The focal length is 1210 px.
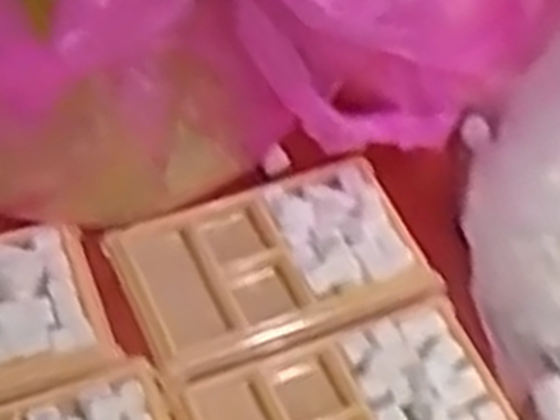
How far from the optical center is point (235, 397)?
20.88 inches

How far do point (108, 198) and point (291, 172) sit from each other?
9.2 cm

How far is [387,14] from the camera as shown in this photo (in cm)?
50.4

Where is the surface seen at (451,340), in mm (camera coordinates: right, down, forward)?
(75, 58, 554)

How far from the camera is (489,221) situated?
0.576 metres

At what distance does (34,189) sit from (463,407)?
21.3 cm

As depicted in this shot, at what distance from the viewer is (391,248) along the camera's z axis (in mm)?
574

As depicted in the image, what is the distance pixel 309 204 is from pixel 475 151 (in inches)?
3.70

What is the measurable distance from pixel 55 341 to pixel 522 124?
245 millimetres

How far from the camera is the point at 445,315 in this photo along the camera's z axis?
56.1cm

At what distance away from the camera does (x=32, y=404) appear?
0.502m

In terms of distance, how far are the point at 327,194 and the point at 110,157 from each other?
109mm

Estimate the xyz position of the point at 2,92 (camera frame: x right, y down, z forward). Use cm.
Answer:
(-11.9, -5.1, 50.7)

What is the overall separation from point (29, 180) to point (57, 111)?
3.5cm

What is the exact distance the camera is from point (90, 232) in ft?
1.859

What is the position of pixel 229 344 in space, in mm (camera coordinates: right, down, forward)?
(-23, 59, 533)

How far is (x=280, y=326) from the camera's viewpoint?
54.3cm

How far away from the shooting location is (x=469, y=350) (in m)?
0.551
